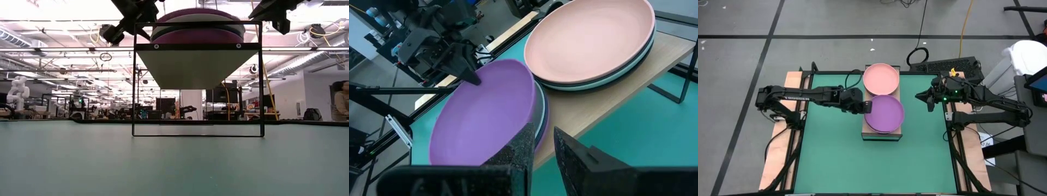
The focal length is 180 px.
**Estimate the distance from the camera to the point at (420, 83). Tell me briefly.**
The depth is 250.3 cm.

**Please give distance of the point at (464, 62) from the point at (431, 84). Tell me briefly.**
Estimated: 256.6 cm.

**closer one? the pink plate seen at (589, 40) / the point at (644, 40)
Tell me briefly.**
The point at (644, 40), by the look of it.

